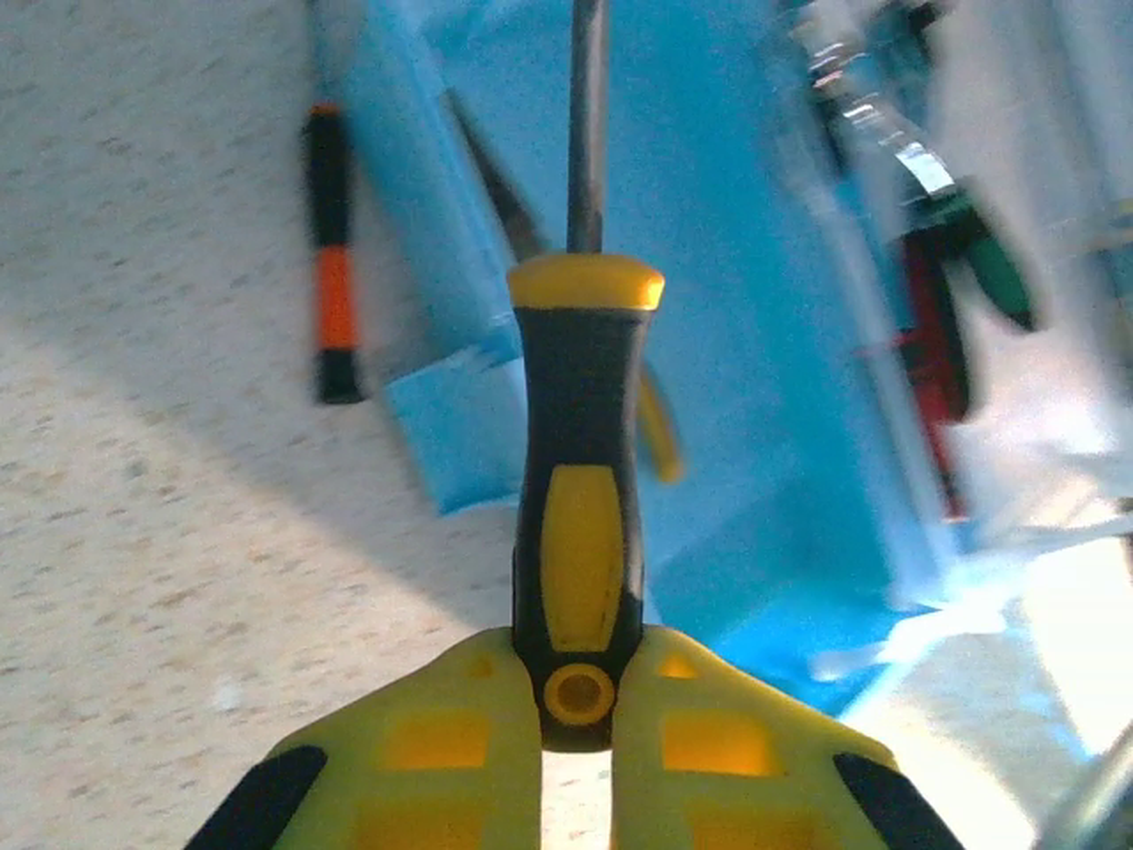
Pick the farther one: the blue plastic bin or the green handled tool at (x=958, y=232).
The blue plastic bin sits farther back.
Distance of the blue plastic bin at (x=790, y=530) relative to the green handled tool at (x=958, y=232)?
Close to 13.9 centimetres.
